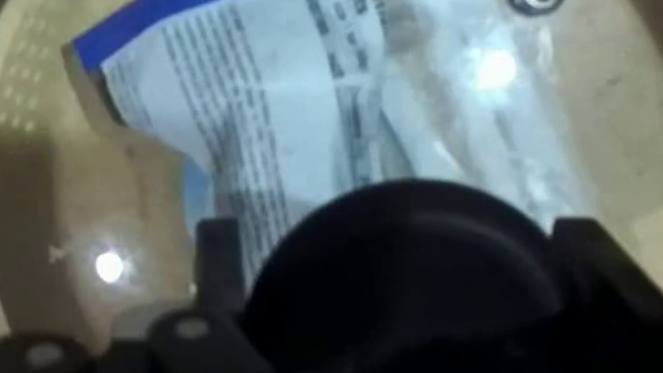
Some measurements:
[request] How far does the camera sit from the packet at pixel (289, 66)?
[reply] 21.3 cm
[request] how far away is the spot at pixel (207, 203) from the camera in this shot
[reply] 22.5 cm
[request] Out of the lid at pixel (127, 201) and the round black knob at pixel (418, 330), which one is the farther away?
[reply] the lid
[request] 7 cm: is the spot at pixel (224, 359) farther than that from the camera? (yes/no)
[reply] yes
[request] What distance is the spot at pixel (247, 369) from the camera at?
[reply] 11.4 cm
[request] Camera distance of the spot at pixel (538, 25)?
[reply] 23.5 cm
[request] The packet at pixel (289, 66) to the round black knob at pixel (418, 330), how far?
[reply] 8.4 cm
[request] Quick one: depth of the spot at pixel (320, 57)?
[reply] 21.3 cm
